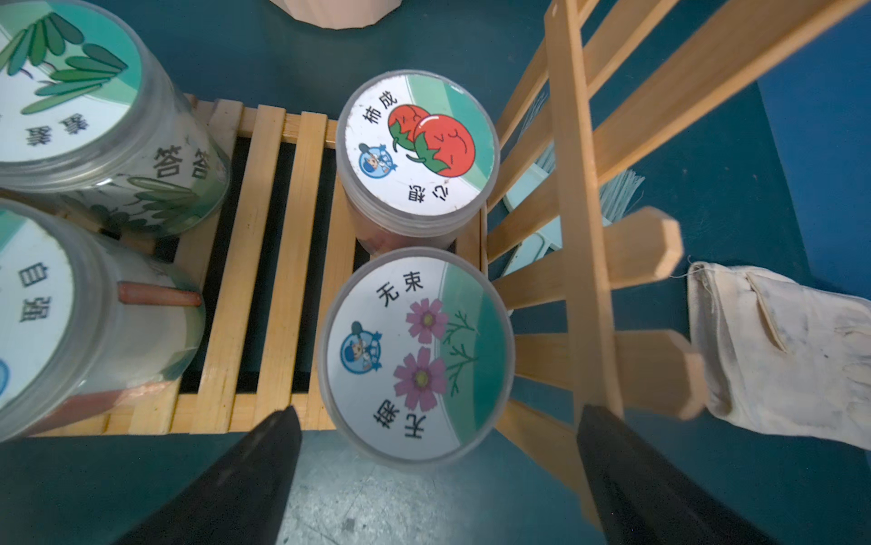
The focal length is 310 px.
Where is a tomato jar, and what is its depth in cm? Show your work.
Location: (415, 133)
Edges: (337, 166), (499, 153)
Span in the image = sqrt((499 - 337)**2 + (166 - 153)**2) = 163 px
True span ~ 8.3 cm
Depth = focal length * true span / span in the image = 310 * 8.3 / 163 = 15.8 cm
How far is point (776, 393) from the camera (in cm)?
27.9
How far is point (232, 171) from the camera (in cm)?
23.2
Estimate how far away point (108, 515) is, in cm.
17.7
